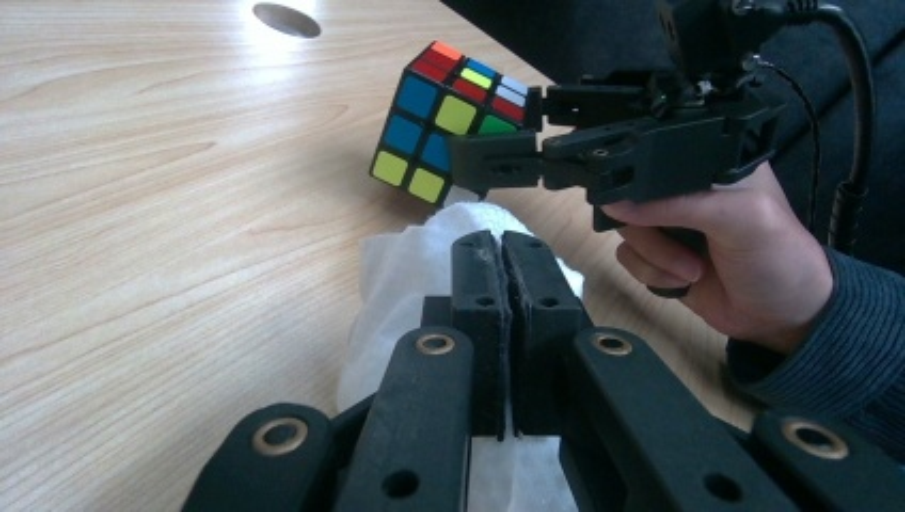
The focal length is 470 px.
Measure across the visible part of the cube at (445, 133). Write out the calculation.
True span ≈ 7.3 cm
Edges: (415, 195), (481, 63)
Apparent span = √((481 - 415)² + (195 - 63)²) = 148 px
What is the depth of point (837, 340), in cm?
21.1
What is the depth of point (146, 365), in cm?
14.9
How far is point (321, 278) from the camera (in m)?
0.202
